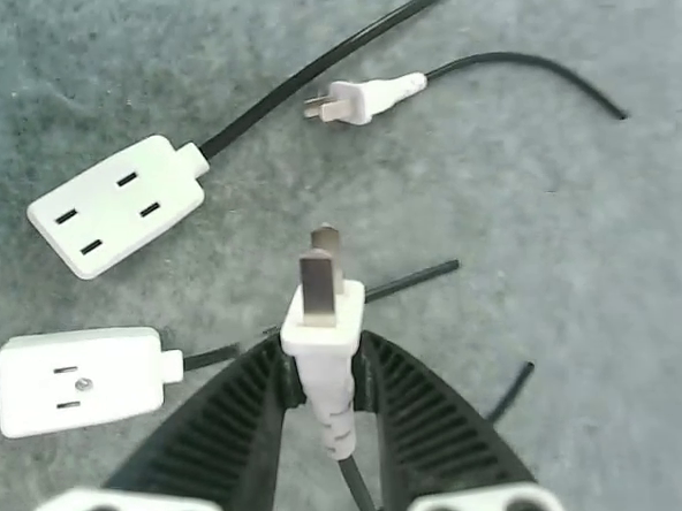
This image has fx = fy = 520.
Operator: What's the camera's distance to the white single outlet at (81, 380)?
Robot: approx. 176 millimetres
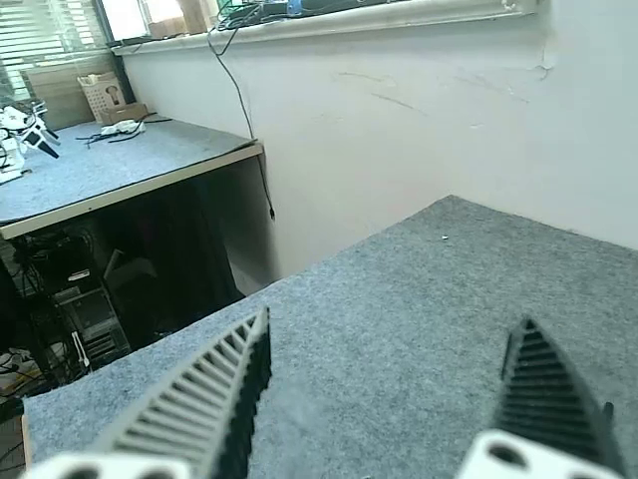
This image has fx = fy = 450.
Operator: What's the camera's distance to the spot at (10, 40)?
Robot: approx. 1810 millimetres
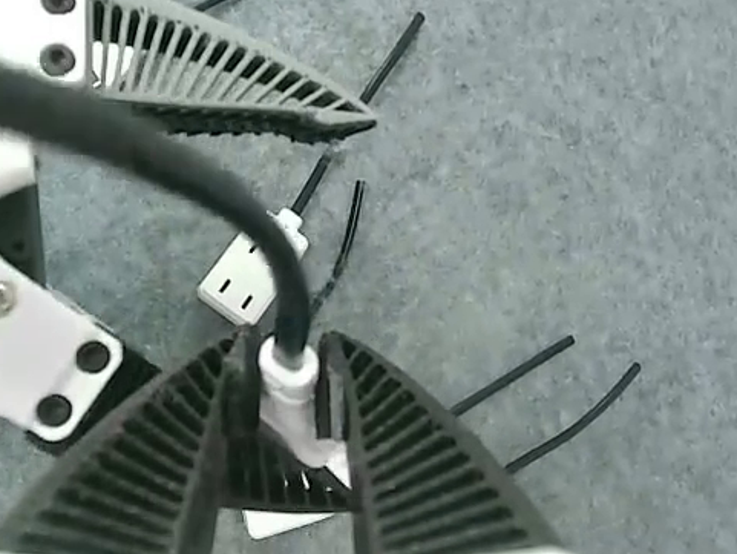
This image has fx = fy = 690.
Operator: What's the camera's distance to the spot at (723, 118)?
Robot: approx. 400 millimetres
